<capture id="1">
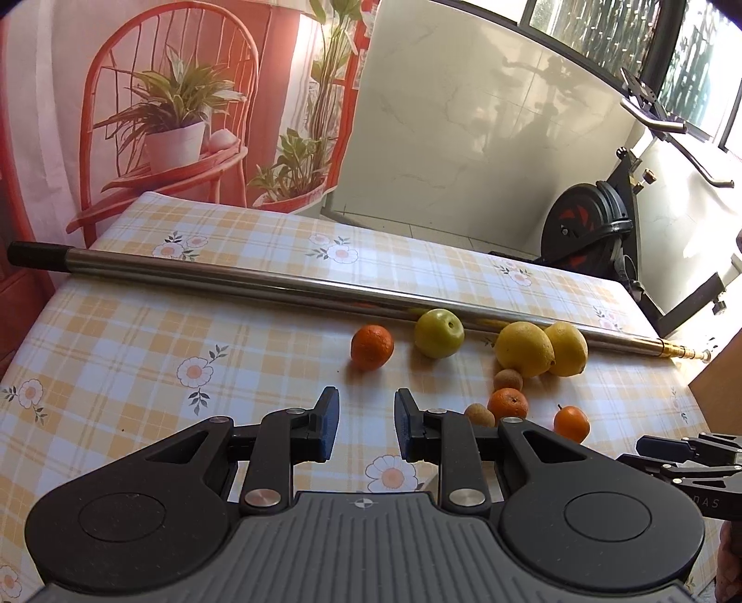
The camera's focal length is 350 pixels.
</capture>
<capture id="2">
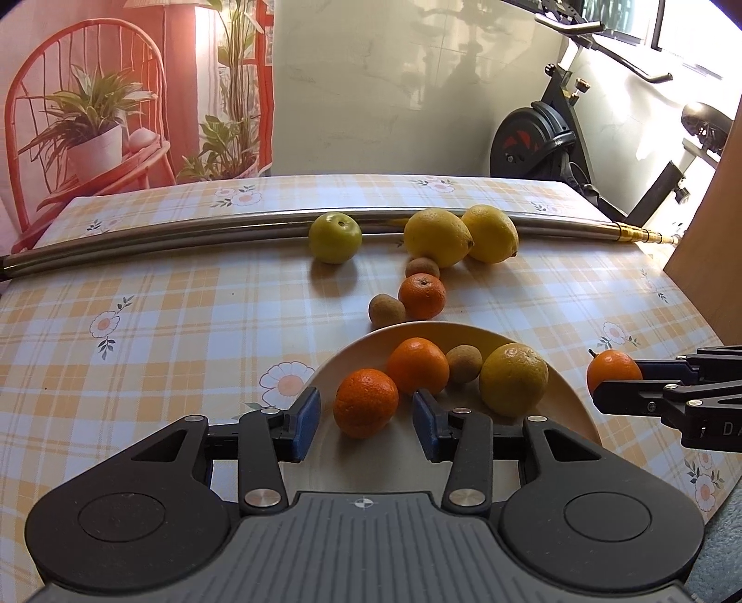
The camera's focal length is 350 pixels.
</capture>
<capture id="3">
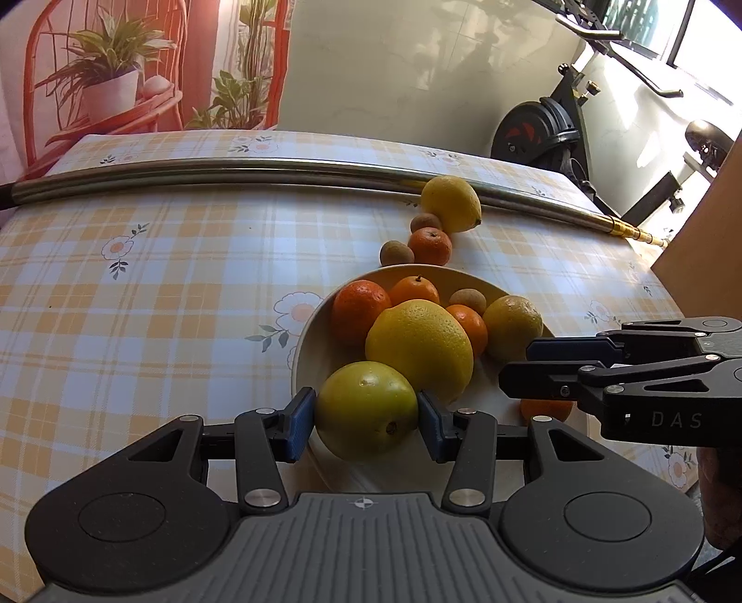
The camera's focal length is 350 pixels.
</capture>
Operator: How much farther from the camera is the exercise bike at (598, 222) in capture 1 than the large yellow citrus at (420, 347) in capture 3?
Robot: 88.3 centimeters.
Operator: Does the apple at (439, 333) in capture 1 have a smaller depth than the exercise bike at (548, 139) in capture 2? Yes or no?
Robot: Yes.
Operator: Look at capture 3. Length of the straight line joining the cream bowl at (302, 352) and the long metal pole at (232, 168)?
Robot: 22.9 centimeters.
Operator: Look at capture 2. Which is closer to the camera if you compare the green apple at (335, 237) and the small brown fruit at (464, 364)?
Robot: The small brown fruit.
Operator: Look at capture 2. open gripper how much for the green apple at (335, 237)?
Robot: 4.7 centimeters.
